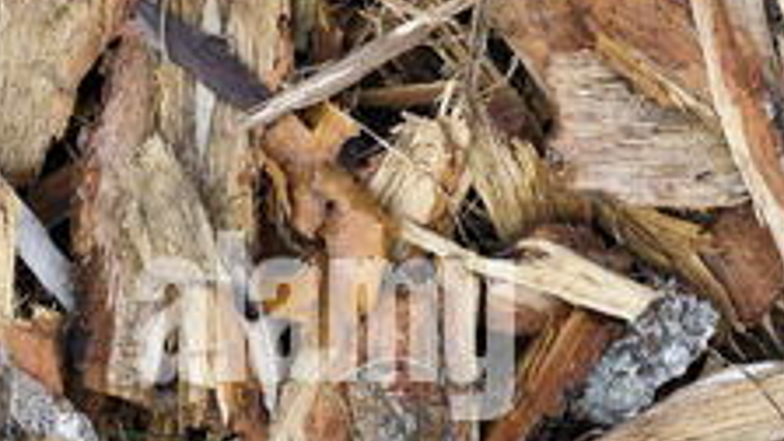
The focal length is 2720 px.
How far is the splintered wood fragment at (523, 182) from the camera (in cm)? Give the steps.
Endpoints: (473, 124), (532, 233)
Physical size ≈ 2.6 cm
Size in pixels = √((532 - 473)² + (233 - 124)²) = 124 px
Depth = focal length × physical size / size in pixels = 2720 × 2.6 / 124 = 57.0 cm
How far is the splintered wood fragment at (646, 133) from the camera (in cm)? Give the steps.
Endpoints: (545, 80), (746, 201)
Physical size ≈ 4.8 cm
Size in pixels = √((746 - 545)² + (201 - 80)²) = 235 px
Depth = focal length × physical size / size in pixels = 2720 × 4.8 / 235 = 55.6 cm
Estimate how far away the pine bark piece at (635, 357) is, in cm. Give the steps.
Endpoints: (584, 423), (706, 300)
Physical size ≈ 3.6 cm
Size in pixels = √((706 - 584)² + (423 - 300)²) = 173 px
Depth = focal length × physical size / size in pixels = 2720 × 3.6 / 173 = 56.6 cm
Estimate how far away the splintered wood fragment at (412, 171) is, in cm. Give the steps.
Endpoints: (418, 116), (418, 225)
Physical size ≈ 2.3 cm
Size in pixels = 225 - 116 = 109 px
Depth = focal length × physical size / size in pixels = 2720 × 2.3 / 109 = 57.4 cm
